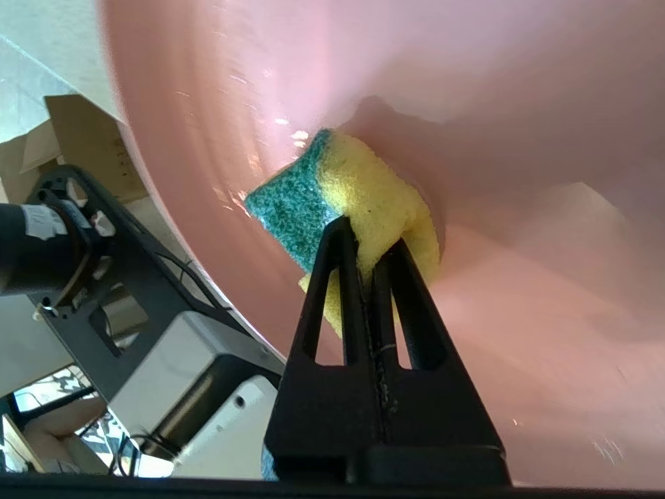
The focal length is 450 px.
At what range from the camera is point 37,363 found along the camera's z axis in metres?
1.52

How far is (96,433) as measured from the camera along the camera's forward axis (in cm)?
175.3

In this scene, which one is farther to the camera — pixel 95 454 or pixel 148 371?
pixel 95 454

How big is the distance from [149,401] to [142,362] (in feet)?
0.12

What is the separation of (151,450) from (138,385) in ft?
0.20

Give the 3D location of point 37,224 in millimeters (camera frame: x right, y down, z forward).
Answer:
(-264, -23, 390)

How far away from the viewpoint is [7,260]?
36.3cm

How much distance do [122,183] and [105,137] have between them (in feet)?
0.45

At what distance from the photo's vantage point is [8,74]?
1.89m

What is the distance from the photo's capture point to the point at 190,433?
0.41 meters

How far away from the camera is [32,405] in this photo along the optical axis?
155.0 cm

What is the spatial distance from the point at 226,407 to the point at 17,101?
212.6 cm

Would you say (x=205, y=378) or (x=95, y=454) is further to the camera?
(x=95, y=454)

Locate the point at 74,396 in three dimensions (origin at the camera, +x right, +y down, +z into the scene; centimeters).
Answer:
(-101.8, 58.0, 172.0)

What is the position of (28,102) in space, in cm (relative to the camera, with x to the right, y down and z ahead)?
(-129.4, -62.4, 185.3)

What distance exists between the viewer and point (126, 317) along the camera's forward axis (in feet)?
1.39

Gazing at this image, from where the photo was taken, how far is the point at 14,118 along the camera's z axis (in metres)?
1.93

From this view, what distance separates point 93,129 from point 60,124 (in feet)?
0.30

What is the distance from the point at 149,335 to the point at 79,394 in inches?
64.95

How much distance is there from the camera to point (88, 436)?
5.584 feet
